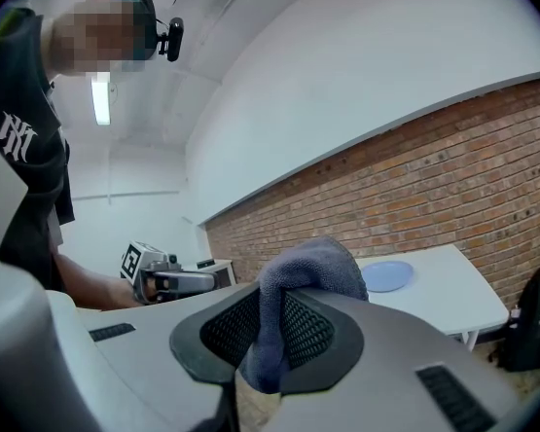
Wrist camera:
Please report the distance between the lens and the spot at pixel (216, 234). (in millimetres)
2245 millimetres.

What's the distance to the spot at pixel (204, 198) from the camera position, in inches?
80.8 inches.

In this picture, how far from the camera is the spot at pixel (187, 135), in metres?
2.348 metres.

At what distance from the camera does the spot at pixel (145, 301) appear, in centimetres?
18.3 centimetres.

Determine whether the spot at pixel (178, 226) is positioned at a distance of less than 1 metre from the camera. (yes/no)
No.

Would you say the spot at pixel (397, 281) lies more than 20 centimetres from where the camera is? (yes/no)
Yes.

